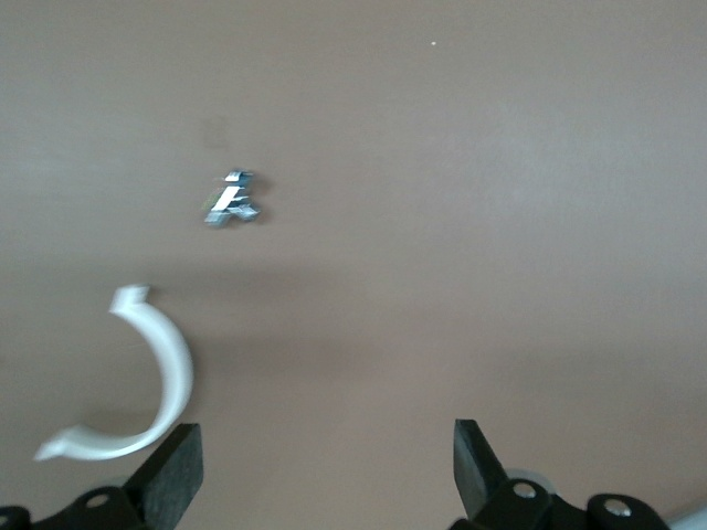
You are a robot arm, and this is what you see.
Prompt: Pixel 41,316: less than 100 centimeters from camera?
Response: Yes.

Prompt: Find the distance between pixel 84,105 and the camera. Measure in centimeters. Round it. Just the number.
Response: 40

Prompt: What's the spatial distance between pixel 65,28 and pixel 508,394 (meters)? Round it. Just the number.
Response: 0.55

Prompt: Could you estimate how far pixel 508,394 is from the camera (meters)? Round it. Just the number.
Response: 0.43

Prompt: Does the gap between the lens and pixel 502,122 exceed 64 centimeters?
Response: No.

